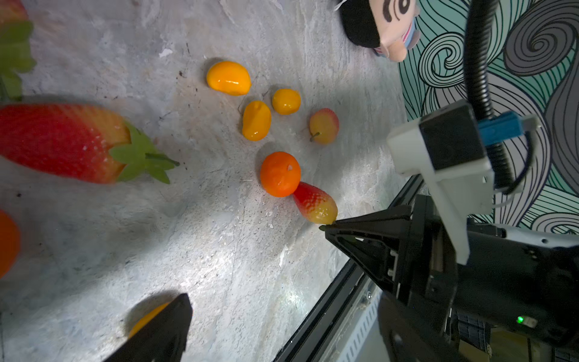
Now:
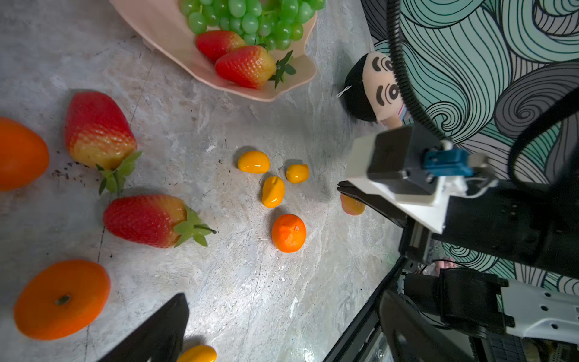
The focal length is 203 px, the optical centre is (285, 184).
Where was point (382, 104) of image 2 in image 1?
[388, 20]
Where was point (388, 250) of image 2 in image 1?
[380, 197]
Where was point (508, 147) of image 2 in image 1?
[513, 87]
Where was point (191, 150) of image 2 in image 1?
[135, 50]
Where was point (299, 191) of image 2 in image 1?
[289, 126]
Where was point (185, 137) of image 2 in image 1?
[123, 30]
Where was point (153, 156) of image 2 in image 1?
[70, 51]
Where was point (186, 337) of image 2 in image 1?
[154, 293]
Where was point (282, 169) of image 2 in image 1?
[267, 96]
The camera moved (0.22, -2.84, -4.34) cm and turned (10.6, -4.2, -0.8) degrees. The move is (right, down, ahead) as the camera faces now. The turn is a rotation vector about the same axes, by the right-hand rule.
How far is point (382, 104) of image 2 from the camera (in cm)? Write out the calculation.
Match in image 1: (388, 20)
Lens distortion: small, but non-square pixels can throw off triangulation
Depth: about 35.1 cm
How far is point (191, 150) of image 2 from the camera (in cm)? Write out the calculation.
Match in image 1: (135, 50)
Lens distortion: small, but non-square pixels can throw off triangulation
Depth: about 20.8 cm
